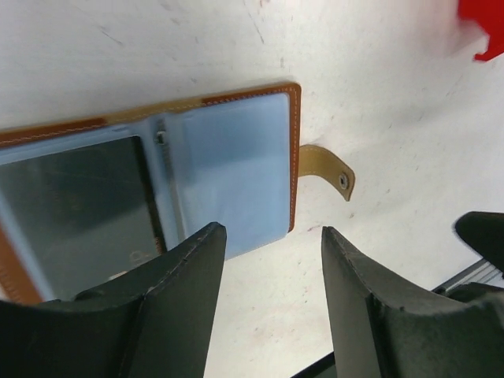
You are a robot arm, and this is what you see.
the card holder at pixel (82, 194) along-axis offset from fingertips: 0.8 cm
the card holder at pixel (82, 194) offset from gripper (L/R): left 8.0 cm
